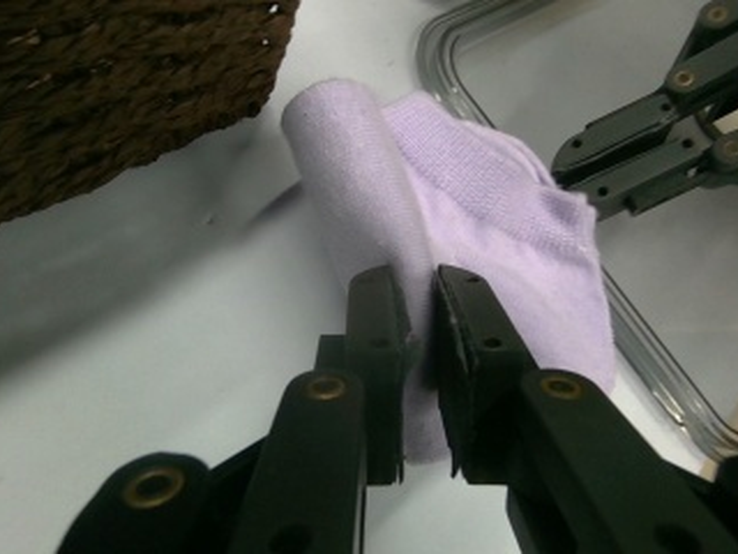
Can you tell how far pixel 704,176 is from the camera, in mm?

151 millimetres

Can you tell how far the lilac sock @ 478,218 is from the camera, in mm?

110 millimetres

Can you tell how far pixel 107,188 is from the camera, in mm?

126 millimetres

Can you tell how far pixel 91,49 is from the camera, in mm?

88 millimetres

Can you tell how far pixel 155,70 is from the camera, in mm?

104 millimetres

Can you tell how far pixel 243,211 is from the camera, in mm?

139 millimetres

